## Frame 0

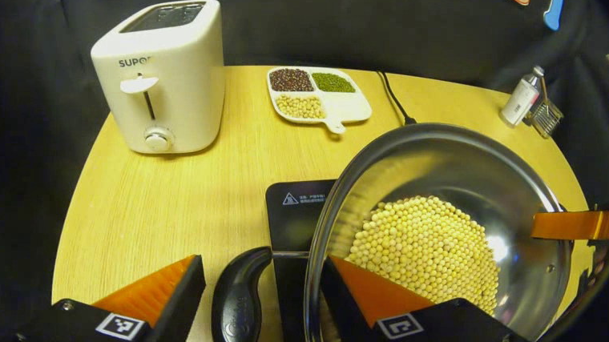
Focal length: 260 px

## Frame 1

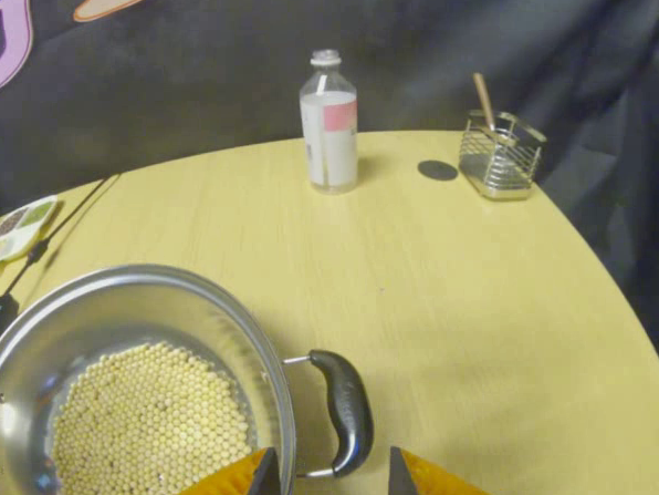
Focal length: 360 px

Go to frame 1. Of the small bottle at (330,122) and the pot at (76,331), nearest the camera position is the pot.
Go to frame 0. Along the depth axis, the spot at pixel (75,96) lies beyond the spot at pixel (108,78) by 0.137 m.
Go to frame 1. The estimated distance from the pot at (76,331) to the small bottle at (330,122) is 0.342 m.
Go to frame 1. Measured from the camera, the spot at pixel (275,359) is 0.192 m away.
